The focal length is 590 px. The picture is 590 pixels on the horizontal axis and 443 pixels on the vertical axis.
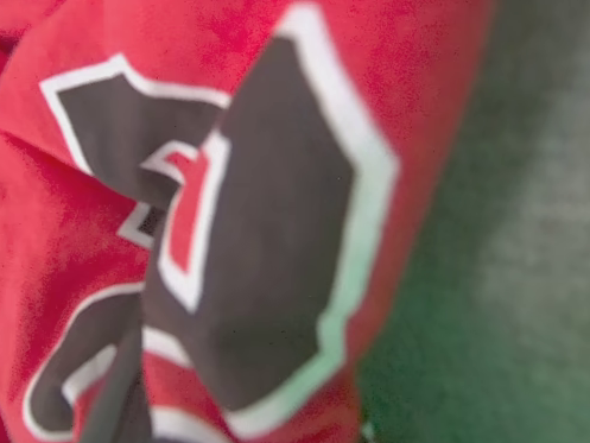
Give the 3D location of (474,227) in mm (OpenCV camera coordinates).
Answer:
(21, 1, 73)

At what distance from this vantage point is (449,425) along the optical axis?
0.088 m

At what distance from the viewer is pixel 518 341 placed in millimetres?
74

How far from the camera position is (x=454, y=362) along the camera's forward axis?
8.3cm

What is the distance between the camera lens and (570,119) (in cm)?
6.0

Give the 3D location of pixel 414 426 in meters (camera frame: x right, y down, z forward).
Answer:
(0.018, 0.032, 0.094)

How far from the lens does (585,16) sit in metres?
0.056

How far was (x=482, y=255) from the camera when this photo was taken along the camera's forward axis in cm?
7.4

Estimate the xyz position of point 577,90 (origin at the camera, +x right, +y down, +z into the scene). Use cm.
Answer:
(2.7, -1.3, 5.9)

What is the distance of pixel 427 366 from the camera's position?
0.286 feet

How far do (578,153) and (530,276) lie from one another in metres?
0.016

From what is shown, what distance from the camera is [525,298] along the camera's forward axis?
7.2 cm

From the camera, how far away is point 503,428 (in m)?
0.081
